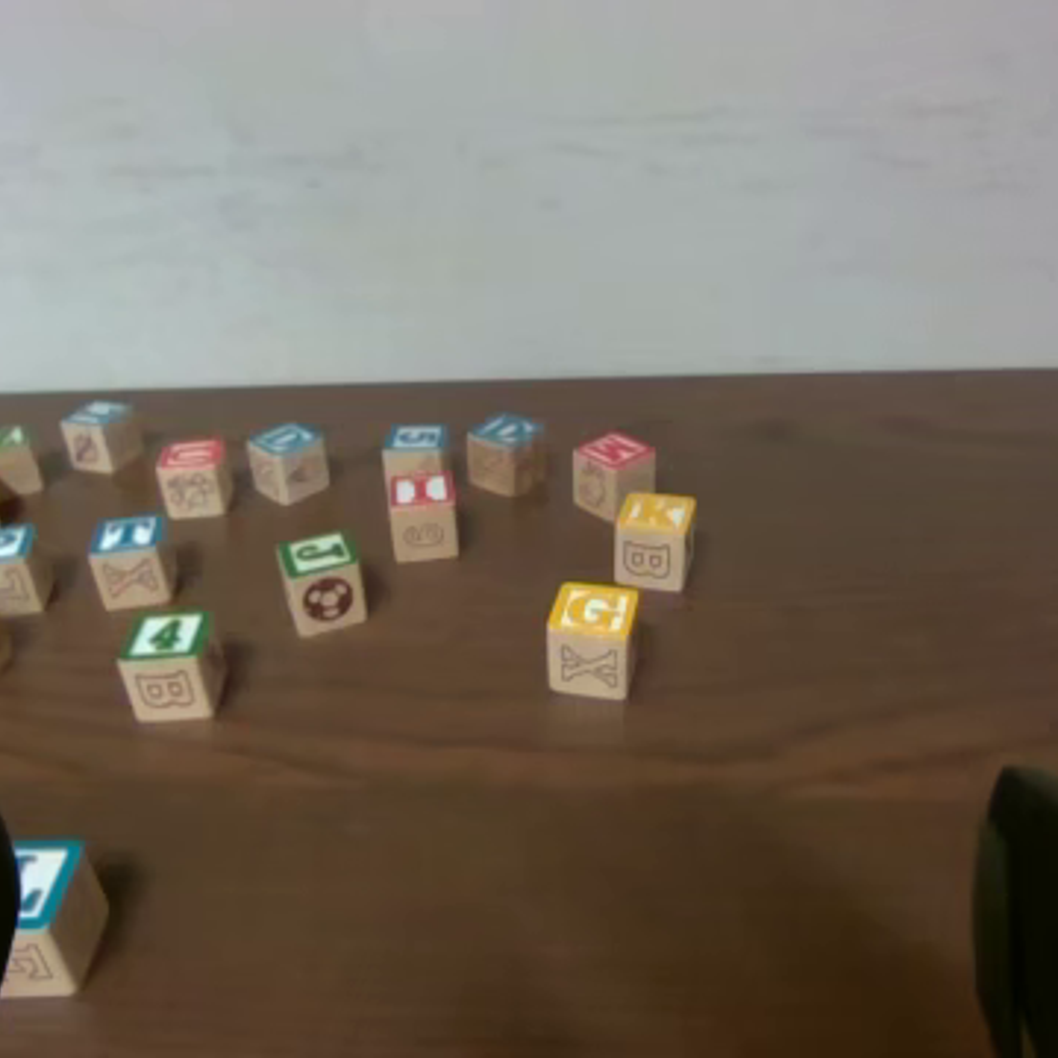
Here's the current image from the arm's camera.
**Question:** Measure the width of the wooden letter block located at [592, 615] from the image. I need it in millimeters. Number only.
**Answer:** 31

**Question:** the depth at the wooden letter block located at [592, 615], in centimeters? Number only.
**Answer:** 34.9

